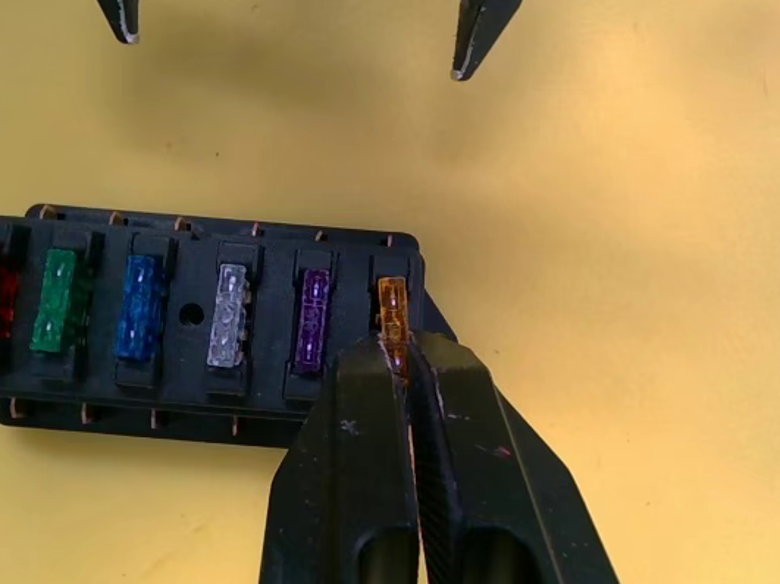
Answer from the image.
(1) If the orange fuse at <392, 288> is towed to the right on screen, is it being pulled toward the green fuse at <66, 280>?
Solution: No.
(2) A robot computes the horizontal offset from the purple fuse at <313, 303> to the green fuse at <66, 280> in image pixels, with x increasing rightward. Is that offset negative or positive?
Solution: Negative.
